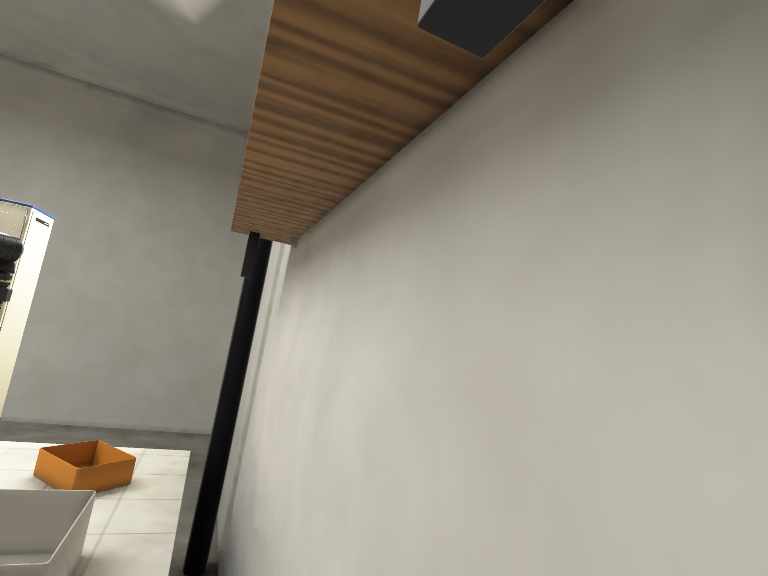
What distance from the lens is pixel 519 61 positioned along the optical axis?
43.8 centimetres

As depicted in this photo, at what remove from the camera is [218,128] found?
4.07 m

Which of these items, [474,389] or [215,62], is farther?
[215,62]

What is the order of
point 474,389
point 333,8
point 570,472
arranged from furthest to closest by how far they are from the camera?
point 333,8 > point 474,389 > point 570,472

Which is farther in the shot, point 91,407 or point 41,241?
point 91,407

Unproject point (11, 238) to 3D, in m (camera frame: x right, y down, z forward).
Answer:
(-1.032, -0.137, 1.147)

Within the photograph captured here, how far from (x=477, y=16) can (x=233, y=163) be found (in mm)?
4349

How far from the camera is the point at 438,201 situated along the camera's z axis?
55.0cm

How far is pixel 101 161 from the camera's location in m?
3.68

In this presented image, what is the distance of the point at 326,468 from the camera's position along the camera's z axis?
2.484 ft

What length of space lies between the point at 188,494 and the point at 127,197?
8.673ft

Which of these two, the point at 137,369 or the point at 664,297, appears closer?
the point at 664,297

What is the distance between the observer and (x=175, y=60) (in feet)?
10.25

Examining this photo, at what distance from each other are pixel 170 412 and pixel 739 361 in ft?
14.13

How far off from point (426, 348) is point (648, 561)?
300 mm

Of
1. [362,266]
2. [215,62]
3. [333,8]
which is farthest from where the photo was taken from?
[215,62]

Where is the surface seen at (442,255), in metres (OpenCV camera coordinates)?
(0.072, -0.040, 0.510)

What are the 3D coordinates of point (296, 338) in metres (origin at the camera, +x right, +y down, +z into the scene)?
(-0.267, 0.154, 1.263)

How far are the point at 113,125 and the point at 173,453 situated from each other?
3299 mm

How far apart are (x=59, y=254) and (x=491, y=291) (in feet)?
13.96

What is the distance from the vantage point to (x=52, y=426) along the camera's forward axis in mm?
3402

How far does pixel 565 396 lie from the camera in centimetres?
29.8

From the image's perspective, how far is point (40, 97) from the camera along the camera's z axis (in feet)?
11.61
